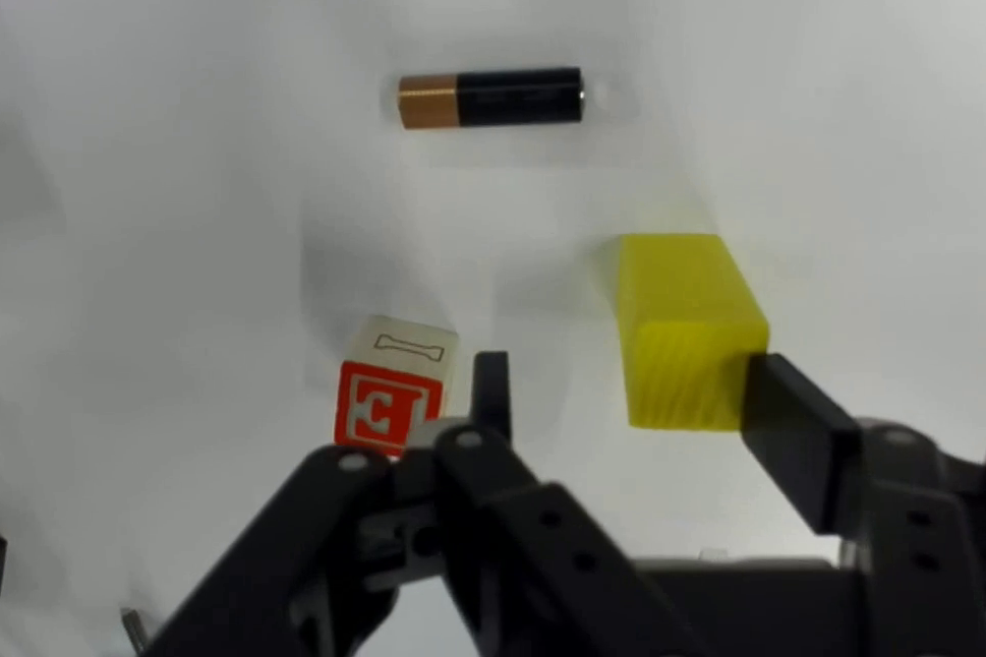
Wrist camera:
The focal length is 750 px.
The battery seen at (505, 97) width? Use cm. 1.3
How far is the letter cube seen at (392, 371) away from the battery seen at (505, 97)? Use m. 0.078
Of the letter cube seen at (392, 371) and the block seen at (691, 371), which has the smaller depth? block
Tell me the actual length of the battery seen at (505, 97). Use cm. 4.7
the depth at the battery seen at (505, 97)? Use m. 0.185
